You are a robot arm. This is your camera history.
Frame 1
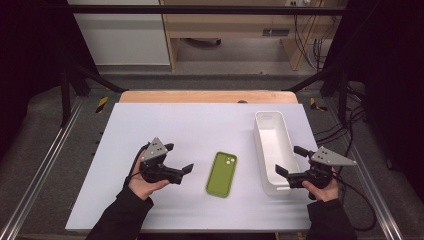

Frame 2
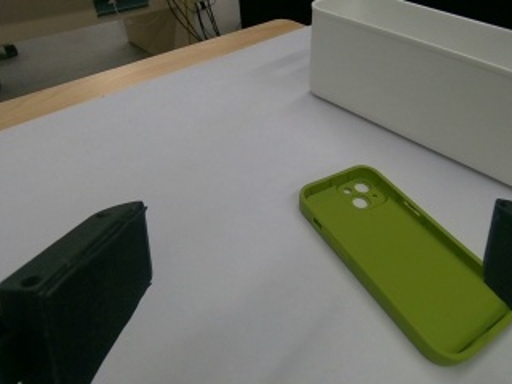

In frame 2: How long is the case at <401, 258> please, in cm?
15.3 cm

